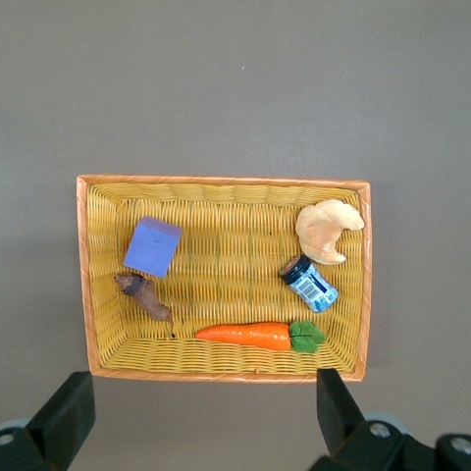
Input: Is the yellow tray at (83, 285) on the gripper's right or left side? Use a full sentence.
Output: Relative to my fingers, the yellow tray at (83, 285) is on my left.
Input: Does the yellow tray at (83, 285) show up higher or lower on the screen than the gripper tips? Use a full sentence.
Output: In the photo, the yellow tray at (83, 285) appears higher than the gripper tips.
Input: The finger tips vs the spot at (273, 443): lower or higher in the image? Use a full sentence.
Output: In the image, the finger tips appear higher than the spot at (273, 443).
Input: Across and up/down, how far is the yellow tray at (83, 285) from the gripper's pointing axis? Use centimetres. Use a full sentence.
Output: To center the yellow tray at (83, 285) on the tool axis, the gripper moves 18.7 cm to the left and 4.6 cm down.
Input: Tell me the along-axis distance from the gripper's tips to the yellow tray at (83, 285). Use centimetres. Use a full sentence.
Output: The along-axis distance from the fingertips to the yellow tray at (83, 285) works out to 35.0 cm.
